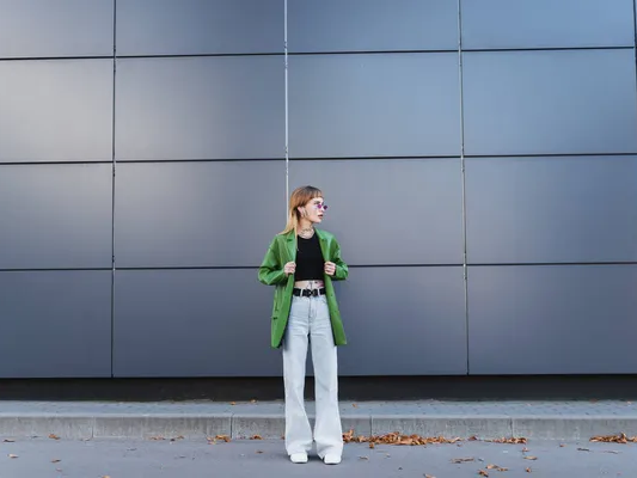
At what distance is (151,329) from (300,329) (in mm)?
2916

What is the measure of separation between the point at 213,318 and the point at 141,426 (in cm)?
163

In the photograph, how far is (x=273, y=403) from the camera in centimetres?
815

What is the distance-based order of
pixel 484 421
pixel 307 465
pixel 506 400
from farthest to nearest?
pixel 506 400, pixel 484 421, pixel 307 465

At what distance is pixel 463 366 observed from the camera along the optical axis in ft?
27.0

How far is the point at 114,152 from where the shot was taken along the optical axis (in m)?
8.41

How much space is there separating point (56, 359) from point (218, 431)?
8.10 ft

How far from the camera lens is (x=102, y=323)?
8.33 metres

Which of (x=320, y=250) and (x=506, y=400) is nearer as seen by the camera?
(x=320, y=250)

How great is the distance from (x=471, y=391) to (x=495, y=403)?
0.99 ft

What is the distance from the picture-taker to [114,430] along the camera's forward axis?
7077mm

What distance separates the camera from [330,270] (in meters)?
5.95

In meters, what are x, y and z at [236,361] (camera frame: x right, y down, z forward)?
(-0.93, 1.39, 8.28)

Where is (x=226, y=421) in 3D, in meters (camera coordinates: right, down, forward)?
(-0.89, 1.75, 7.03)

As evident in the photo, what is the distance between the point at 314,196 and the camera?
600 centimetres

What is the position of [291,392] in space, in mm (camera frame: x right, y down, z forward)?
(-225, 1259, 5992)

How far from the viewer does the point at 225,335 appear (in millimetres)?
8294

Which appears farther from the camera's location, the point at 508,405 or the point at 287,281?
the point at 508,405

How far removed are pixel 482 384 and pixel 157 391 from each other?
3.72m

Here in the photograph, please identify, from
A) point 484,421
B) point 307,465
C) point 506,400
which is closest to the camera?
point 307,465

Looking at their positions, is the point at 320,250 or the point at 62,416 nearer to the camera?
the point at 320,250

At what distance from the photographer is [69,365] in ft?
27.4

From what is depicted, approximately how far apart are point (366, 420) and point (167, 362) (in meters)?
2.58
